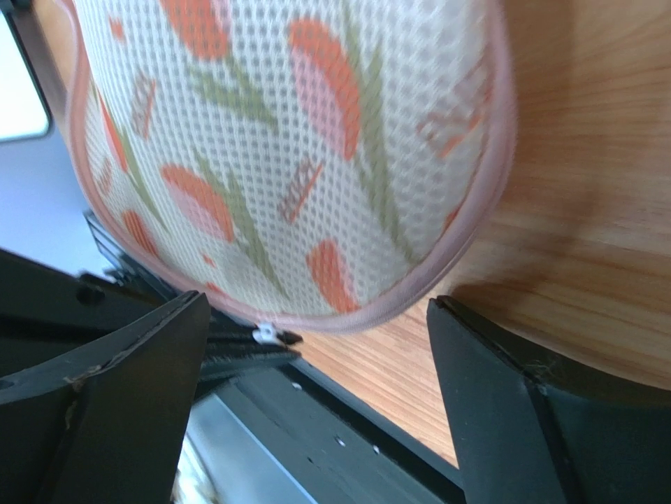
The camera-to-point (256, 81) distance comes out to eleven centimetres.
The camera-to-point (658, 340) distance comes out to ten centimetres.
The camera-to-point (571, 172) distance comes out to ten centimetres.
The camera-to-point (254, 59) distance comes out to eleven centimetres.
